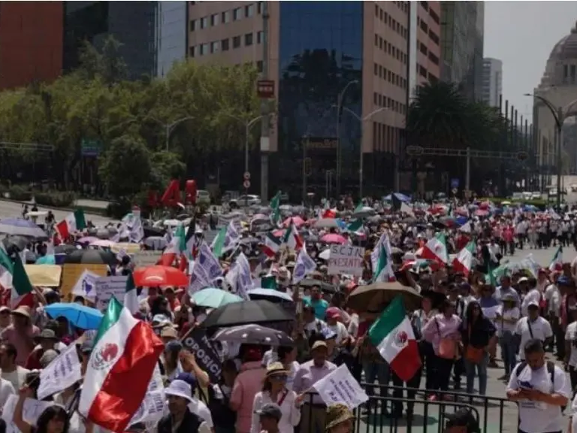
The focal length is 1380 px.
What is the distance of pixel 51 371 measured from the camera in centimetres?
868

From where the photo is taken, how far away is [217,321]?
40.3ft

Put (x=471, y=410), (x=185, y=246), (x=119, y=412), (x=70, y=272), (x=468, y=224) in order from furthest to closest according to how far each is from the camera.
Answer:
1. (x=468, y=224)
2. (x=185, y=246)
3. (x=70, y=272)
4. (x=471, y=410)
5. (x=119, y=412)

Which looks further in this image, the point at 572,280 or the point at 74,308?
the point at 572,280

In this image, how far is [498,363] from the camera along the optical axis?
64.6 feet

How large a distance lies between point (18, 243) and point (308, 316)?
14.1 metres

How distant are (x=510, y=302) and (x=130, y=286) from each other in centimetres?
563

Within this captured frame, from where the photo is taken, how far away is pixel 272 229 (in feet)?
119

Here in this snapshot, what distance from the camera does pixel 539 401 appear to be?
35.0 ft

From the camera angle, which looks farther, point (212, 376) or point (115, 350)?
point (212, 376)

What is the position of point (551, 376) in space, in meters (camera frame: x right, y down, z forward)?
(2.03, 1.24, 10.68)

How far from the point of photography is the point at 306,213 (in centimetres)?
5709

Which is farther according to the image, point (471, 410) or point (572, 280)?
point (572, 280)

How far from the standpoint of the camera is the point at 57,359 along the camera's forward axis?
343 inches

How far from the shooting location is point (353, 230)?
35337 millimetres

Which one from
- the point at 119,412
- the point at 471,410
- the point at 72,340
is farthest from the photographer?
the point at 72,340

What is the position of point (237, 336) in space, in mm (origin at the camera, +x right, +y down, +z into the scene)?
(-416, 983, 11330)

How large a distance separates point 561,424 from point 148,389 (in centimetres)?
429

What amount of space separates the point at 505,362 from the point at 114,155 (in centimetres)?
5278

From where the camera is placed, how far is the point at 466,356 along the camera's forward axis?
50.8 feet

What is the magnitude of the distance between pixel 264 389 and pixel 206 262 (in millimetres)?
7820

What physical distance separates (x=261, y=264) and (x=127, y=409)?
17.1 meters

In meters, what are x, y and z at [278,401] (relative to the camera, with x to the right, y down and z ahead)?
(-0.07, 1.31, 9.75)
